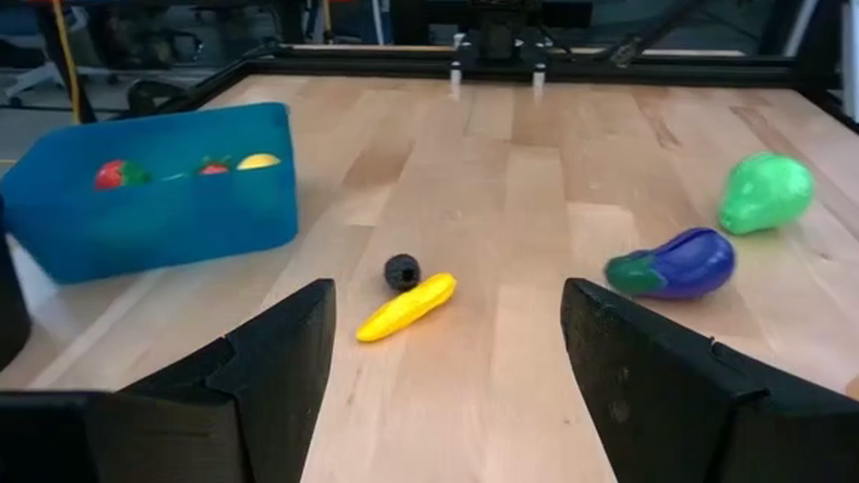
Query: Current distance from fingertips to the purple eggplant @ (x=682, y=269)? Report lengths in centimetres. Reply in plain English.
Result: The purple eggplant @ (x=682, y=269) lies roughly 21.2 cm from the fingertips.
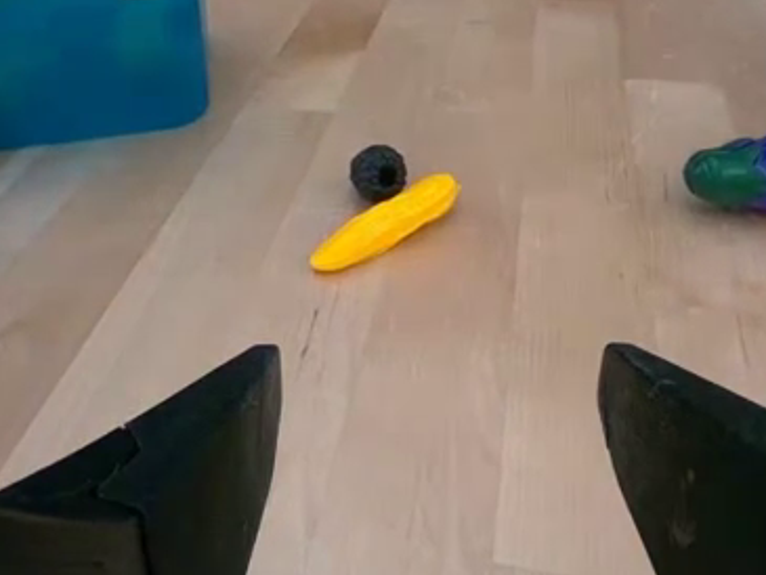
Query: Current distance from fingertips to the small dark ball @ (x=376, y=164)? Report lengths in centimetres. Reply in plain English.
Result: The small dark ball @ (x=376, y=164) lies roughly 16.5 cm from the fingertips.
